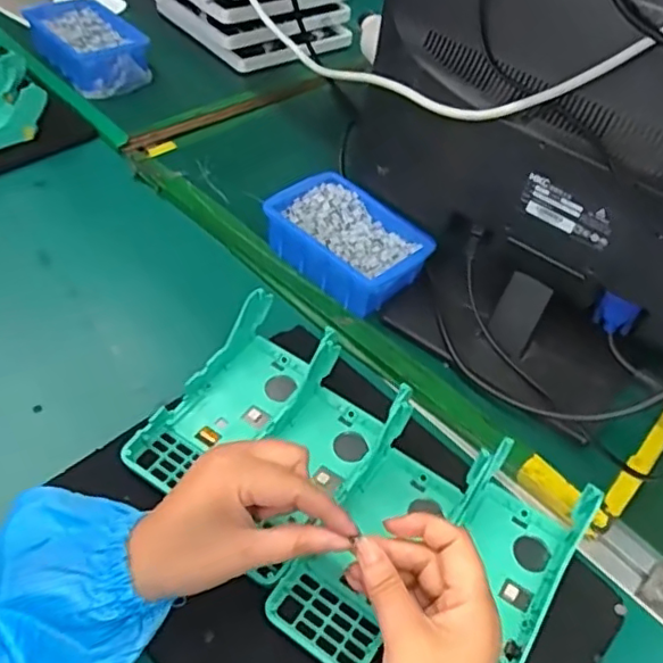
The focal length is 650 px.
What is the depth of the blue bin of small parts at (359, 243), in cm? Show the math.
Edge pixels: (276, 192), (402, 290)
Actual size ≈ 15.5 cm
Size in pixels = √((402 − 276)² + (290 − 192)²) = 160 px
Depth = focal length × actual size ÷ size in pixels = 650 × 15.5 ÷ 160 = 63.0 cm
